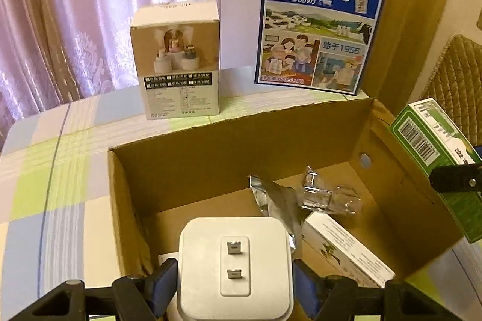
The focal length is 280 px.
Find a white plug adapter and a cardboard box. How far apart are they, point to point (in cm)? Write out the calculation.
White plug adapter: at (236, 282), depth ≈ 13.0 cm
Cardboard box: at (175, 39), depth ≈ 35.7 cm
Difference across the image ≈ 28.3 cm
Depth difference = 35.7 - 13.0 = 22.7 cm
Distance = √(difference across the image² + depth difference²) = √(28.3² + 22.7²) = 36.3 cm
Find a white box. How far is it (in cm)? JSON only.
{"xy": [350, 258], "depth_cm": 29.2}
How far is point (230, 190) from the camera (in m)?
0.378
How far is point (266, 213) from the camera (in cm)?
29.8
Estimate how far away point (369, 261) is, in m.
0.288
